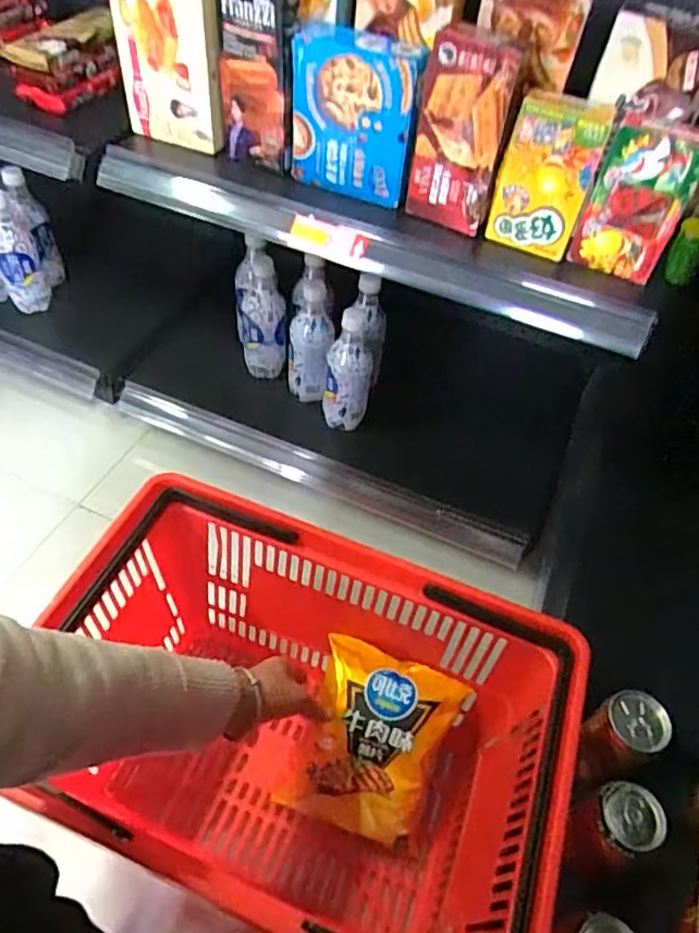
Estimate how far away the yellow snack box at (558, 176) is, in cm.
70.8
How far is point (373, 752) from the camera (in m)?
0.677
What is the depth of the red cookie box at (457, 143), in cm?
71.4
